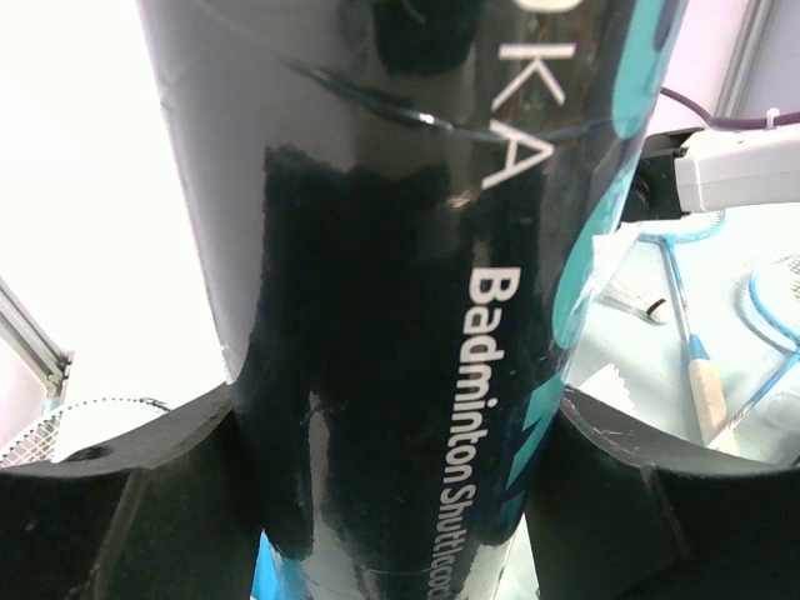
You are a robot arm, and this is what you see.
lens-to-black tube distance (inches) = 2.1
